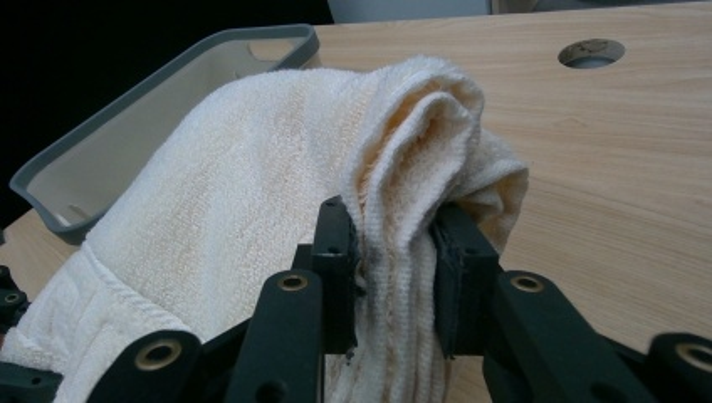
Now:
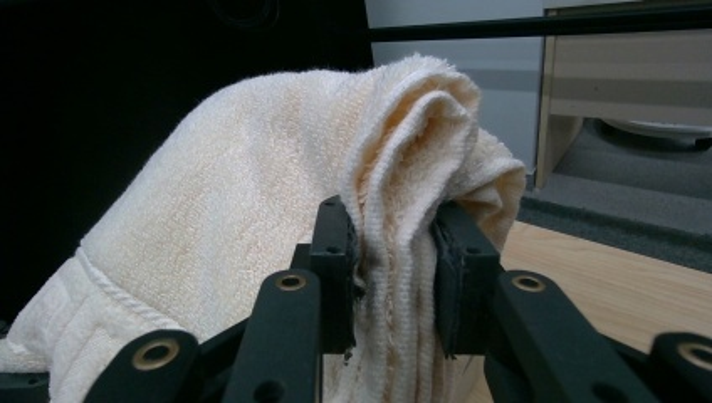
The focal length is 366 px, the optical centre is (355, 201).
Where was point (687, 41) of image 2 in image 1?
out of view
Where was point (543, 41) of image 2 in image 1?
out of view
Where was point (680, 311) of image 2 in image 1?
[511, 41]
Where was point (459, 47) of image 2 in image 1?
out of view
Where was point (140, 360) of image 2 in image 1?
on the gripper
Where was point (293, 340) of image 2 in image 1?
on the gripper
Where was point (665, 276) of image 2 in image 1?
[510, 22]
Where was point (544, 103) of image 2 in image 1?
out of view
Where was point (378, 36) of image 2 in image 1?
out of view
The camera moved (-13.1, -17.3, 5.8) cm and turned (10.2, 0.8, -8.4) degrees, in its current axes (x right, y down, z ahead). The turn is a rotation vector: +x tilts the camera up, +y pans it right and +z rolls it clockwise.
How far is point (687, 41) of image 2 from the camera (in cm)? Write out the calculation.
In image 1: out of view, so can't triangulate
Depth ~ 98.1 cm
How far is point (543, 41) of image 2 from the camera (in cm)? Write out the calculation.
In image 1: out of view, so can't triangulate
Depth ~ 115.8 cm
